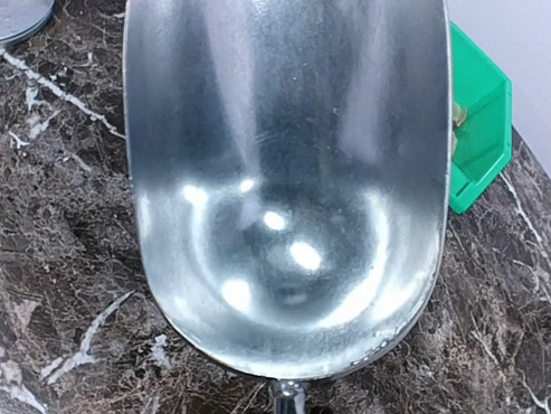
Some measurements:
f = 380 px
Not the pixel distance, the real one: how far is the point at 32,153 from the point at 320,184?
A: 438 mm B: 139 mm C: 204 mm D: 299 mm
C
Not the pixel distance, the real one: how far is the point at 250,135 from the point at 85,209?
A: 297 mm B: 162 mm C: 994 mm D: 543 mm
B
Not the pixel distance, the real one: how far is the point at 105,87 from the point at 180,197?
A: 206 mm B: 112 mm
A
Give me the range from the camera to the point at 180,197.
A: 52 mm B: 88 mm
B
